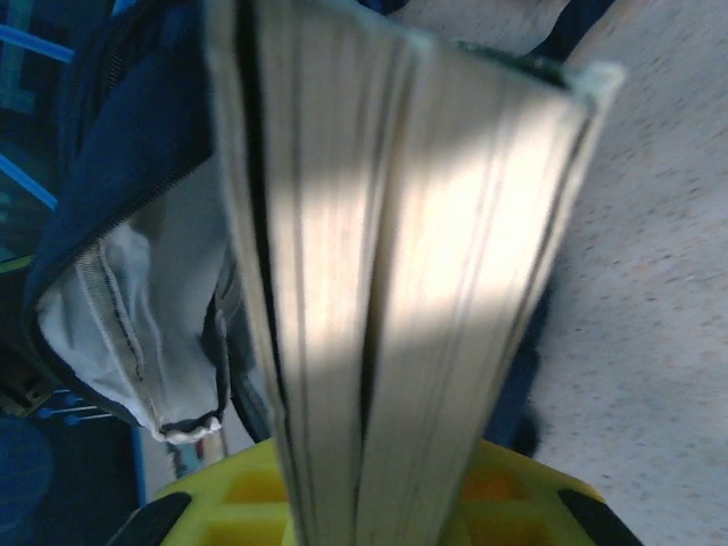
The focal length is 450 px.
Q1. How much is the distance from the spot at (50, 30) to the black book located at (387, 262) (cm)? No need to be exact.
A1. approximately 58cm

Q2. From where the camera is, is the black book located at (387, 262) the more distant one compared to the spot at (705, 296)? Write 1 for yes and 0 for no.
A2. 0

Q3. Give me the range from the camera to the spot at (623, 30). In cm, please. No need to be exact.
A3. approximately 24cm

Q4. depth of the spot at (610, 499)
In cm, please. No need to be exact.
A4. approximately 23cm

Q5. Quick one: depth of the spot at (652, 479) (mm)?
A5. approximately 219mm

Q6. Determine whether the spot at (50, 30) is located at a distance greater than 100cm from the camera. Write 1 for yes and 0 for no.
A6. 0

